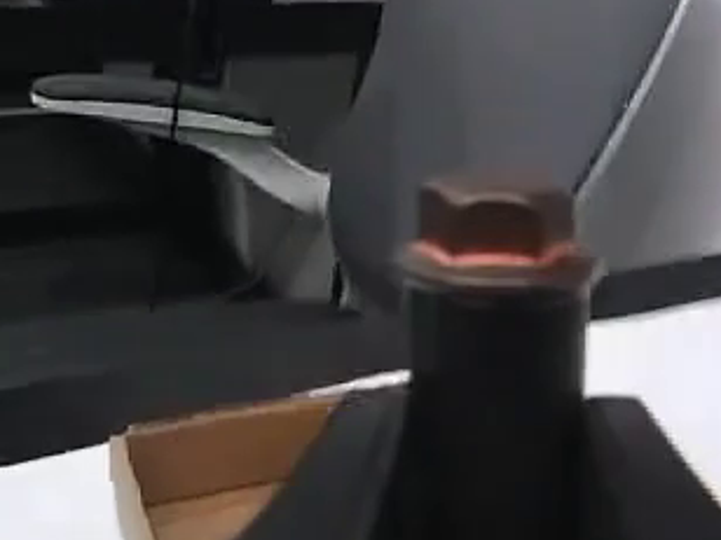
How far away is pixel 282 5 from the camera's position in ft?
4.460

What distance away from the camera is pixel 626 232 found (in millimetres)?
1157

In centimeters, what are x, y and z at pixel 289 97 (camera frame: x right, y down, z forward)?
(-8.8, -21.3, 142.3)

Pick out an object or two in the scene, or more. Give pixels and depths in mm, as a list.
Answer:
- black sleeve [495, 361]: 106 mm
- copper bolt [495, 227]: 111 mm

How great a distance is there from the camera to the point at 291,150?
1.357 metres

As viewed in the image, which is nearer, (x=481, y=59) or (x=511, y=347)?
(x=511, y=347)

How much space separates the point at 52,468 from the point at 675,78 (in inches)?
28.26

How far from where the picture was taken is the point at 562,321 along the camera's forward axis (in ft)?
0.349

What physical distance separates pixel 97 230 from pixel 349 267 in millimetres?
1092

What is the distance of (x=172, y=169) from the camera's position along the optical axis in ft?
7.630

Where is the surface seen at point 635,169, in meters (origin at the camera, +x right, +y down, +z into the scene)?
(0.274, -0.100, 1.130)

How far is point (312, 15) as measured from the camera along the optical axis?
137.9 cm

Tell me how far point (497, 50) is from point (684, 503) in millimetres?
954

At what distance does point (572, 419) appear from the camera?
0.108 metres

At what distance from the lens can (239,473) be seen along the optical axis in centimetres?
53.7

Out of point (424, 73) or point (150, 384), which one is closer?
point (150, 384)

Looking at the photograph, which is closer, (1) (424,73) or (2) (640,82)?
(2) (640,82)

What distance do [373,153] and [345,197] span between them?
71 millimetres
